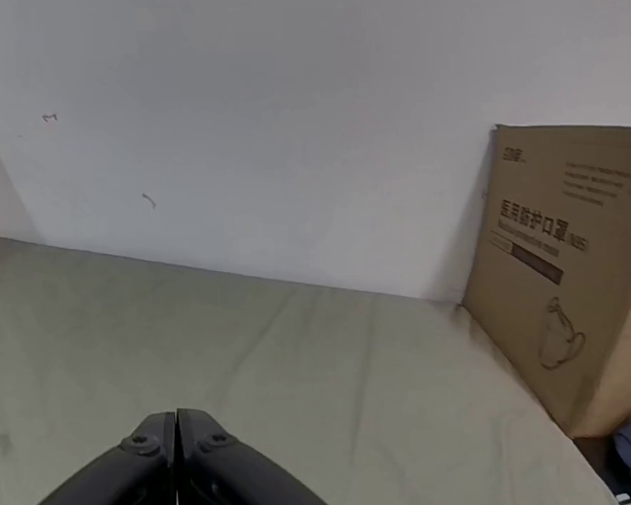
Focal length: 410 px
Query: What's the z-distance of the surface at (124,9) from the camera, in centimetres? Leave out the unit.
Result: 89.5
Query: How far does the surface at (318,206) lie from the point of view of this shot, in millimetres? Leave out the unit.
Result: 1085
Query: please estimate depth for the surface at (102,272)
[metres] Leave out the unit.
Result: 0.911
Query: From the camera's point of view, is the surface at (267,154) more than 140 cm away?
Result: no
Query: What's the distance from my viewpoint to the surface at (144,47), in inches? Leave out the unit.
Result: 36.7
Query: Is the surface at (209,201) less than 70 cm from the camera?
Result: no
